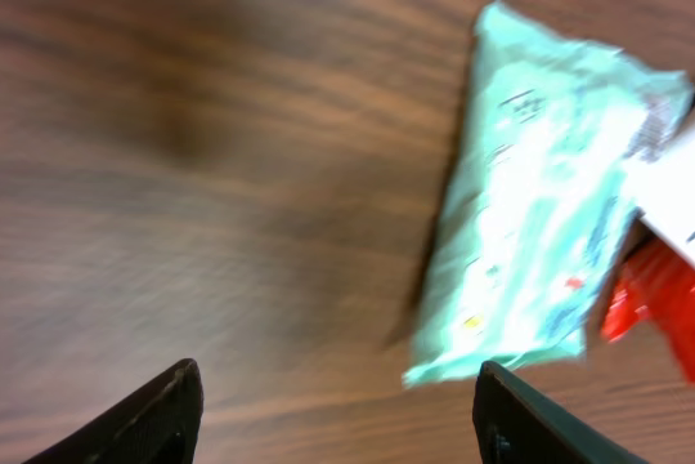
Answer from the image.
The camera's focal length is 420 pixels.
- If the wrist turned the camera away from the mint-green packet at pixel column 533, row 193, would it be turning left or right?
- Left
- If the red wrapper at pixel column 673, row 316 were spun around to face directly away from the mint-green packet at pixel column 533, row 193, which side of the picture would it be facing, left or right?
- Right
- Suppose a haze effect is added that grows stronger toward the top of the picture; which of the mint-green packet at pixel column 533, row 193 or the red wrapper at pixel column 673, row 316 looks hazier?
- The mint-green packet
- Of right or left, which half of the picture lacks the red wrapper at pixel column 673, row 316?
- Left
